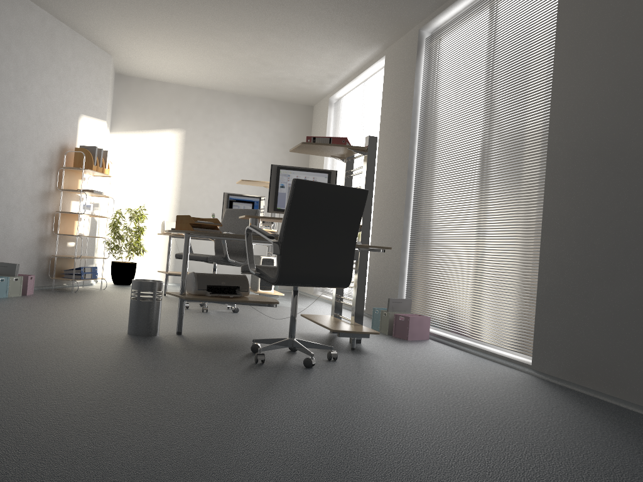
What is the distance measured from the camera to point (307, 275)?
3155 millimetres

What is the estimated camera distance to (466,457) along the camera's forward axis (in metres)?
1.89

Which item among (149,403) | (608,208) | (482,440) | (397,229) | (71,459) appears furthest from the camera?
(397,229)

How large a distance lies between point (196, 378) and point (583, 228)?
7.53ft

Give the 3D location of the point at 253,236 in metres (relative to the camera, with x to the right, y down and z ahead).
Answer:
(-0.44, -0.03, 3.63)

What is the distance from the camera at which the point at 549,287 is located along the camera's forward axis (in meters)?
3.43

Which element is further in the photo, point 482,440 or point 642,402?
point 642,402

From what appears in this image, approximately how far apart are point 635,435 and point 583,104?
190cm

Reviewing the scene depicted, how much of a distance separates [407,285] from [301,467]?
3.85m

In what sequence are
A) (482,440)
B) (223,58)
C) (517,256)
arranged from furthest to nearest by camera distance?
(223,58) → (517,256) → (482,440)

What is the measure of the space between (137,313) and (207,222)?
2.64 feet

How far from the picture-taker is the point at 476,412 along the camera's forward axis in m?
2.48

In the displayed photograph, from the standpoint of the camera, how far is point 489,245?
4181mm

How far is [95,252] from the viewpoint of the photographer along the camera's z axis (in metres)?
7.31

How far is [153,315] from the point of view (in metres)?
3.77

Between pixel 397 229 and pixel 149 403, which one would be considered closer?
pixel 149 403

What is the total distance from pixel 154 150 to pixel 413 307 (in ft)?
15.9

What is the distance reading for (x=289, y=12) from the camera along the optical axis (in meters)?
5.49

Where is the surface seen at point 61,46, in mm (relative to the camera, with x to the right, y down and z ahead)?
(-2914, -2188, 6249)

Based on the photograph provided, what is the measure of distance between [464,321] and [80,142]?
16.4 ft

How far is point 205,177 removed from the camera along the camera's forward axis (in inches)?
331

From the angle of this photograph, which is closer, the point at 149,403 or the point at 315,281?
the point at 149,403

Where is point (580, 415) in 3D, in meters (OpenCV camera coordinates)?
(1.20, 0.81, 2.59)
